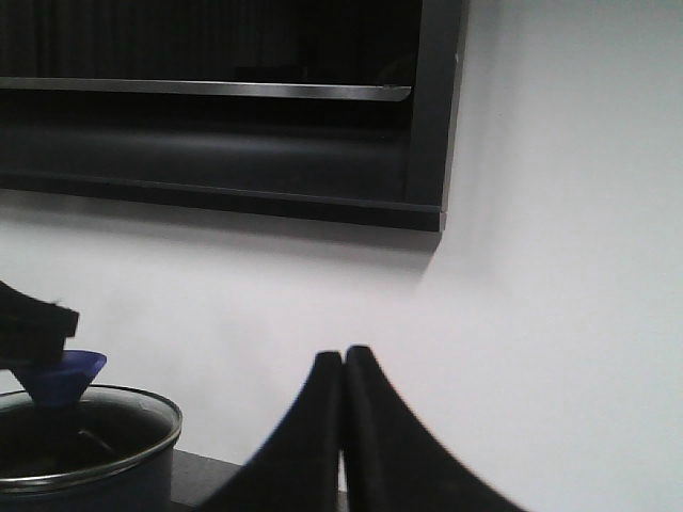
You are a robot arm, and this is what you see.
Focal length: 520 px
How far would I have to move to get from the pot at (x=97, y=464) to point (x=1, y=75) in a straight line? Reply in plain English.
Best guess: 23 inches.
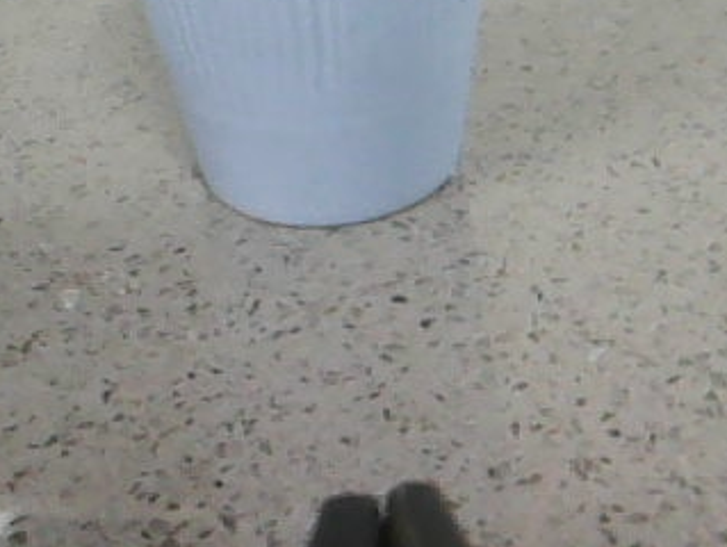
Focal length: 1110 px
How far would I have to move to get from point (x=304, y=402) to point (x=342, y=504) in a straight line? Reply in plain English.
Best guess: 3 inches.
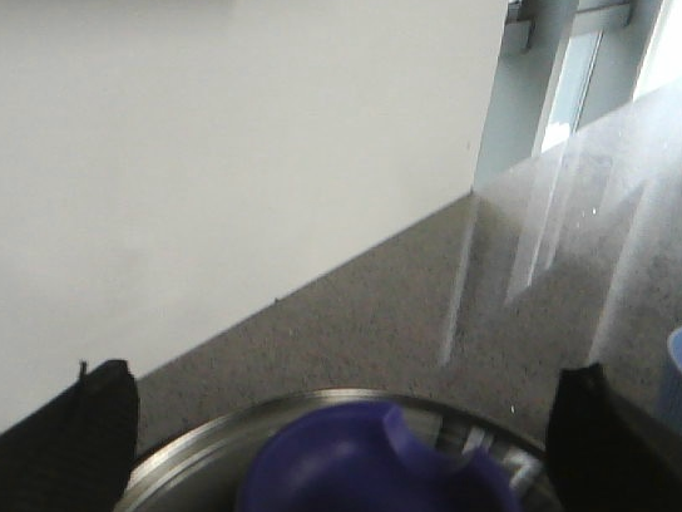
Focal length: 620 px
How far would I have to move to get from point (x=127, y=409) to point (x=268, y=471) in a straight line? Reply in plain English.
Best guess: 2 inches.
